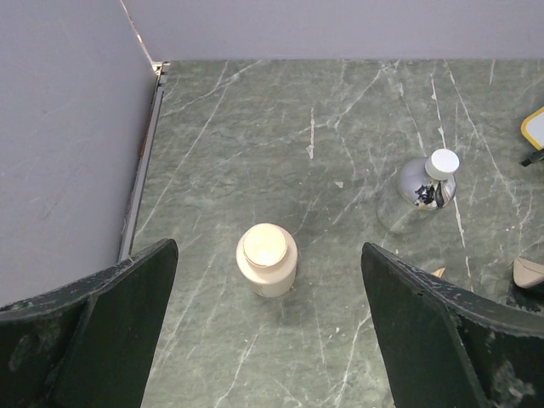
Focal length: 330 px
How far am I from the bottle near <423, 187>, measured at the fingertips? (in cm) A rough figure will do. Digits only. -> 31
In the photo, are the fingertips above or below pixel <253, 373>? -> above
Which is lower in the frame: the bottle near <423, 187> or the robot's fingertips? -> the robot's fingertips
